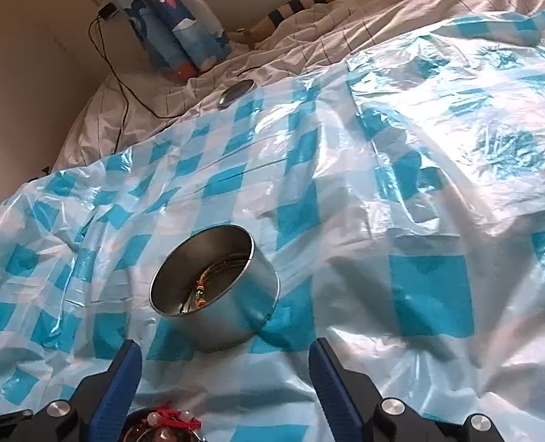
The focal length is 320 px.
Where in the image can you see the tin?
(219,295)

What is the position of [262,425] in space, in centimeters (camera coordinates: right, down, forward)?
(-0.2, 12.8, 17.2)

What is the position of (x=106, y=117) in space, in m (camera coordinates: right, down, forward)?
(-0.447, -0.305, 0.774)

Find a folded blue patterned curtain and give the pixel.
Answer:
[172,18]

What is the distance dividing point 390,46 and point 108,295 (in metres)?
0.58

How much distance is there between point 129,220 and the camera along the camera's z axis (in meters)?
0.47

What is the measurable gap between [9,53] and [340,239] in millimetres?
1305

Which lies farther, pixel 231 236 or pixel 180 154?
pixel 180 154

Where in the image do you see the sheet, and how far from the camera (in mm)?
(431, 293), 179 mm

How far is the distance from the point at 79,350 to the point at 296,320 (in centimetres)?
29.2

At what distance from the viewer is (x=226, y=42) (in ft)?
2.84

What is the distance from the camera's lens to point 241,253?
276 mm

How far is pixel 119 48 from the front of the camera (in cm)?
95.8

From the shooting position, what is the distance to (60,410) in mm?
58

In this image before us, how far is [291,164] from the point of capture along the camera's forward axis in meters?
0.37

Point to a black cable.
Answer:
(115, 75)

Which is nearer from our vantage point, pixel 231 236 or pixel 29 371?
pixel 231 236

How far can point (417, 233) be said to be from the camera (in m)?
0.20

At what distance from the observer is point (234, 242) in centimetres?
27.7

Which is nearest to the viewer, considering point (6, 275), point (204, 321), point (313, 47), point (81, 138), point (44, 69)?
point (204, 321)

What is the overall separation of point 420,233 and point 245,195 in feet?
0.73
